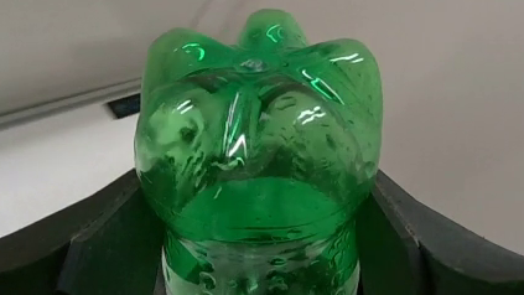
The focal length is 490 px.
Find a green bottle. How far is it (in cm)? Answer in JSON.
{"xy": [257, 139], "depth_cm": 10.1}
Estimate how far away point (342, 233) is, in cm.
11.9
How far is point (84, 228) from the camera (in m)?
0.091
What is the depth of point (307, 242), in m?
0.112
